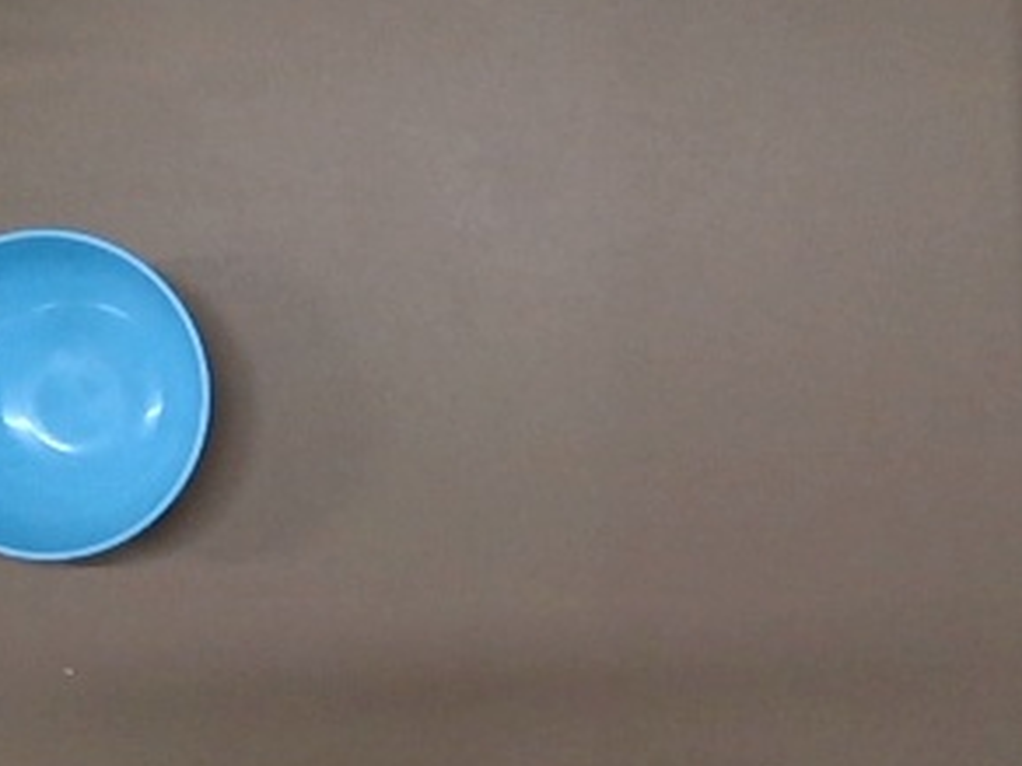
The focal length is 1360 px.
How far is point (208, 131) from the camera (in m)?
0.591
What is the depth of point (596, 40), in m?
0.586
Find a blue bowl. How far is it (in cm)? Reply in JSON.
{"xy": [47, 389], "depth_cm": 58.5}
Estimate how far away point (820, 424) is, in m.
0.588
